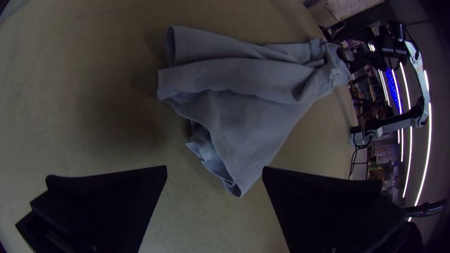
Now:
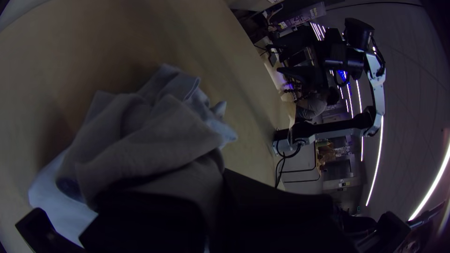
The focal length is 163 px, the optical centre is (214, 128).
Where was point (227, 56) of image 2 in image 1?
hidden
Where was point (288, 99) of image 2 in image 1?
[354, 110]
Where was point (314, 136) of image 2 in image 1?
[381, 128]
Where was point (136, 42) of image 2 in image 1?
[277, 22]
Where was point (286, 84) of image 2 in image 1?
[352, 98]
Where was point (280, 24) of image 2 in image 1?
[342, 43]
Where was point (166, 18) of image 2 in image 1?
[286, 14]
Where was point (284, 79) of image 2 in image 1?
[350, 95]
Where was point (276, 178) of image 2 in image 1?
[350, 167]
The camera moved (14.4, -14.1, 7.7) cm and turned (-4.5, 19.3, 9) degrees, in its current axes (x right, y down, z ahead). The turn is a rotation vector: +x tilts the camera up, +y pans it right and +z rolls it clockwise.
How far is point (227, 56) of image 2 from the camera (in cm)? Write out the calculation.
Match in image 1: hidden, so can't triangulate
Depth ≈ 45.5 cm
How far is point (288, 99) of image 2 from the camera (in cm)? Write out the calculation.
Match in image 1: (354, 110)
Lens distortion: too large to triangulate
Depth ≈ 128.3 cm
